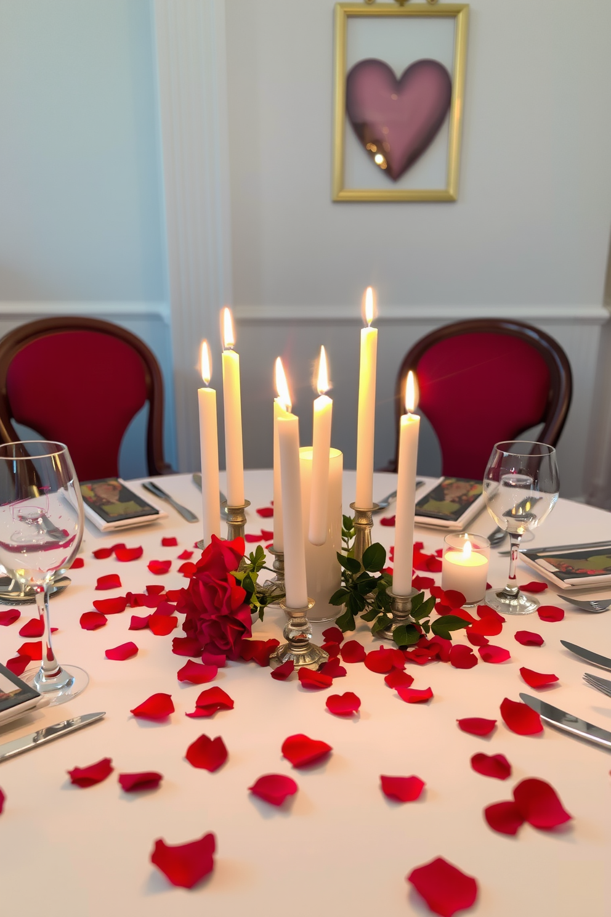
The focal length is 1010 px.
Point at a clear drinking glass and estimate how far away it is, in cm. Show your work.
Pixel: (518, 506)
Endpoints: (509, 612), (524, 440)
Size in pixels = sqrt((524 - 509)^2 + (612 - 440)^2) = 173 px
Physical size ≈ 20.0 cm
Depth = focal length * physical size / size in pixels = 1010 * 20.0 / 173 = 116.8 cm
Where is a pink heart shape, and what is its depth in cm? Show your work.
Pixel: (396, 110)
Endpoints: (380, 168), (416, 60)
Size in pixels = sqrt((416 - 380)^2 + (168 - 60)^2) = 114 px
Physical size ≈ 26.4 cm
Depth = focal length * physical size / size in pixels = 1010 * 26.4 / 114 = 233.9 cm
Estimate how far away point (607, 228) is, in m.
2.497
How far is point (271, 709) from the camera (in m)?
0.979
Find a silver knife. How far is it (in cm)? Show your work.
Pixel: (169, 500)
Endpoints: (143, 480), (198, 521)
Size in pixels = sqrt((198 - 143)^2 + (521 - 480)^2) = 69 px
Physical size ≈ 10.4 cm
Depth = focal length * physical size / size in pixels = 1010 * 10.4 / 69 = 152.2 cm
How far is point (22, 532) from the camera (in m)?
0.974
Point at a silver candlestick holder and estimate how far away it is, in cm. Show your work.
Pixel: (298, 641)
Endpoints: (296, 608), (300, 668)
Size in pixels = sqrt((300 - 296)^2 + (668 - 608)^2) = 60 px
Physical size ≈ 6.1 cm
Depth = focal length * physical size / size in pixels = 1010 * 6.1 / 60 = 102.7 cm
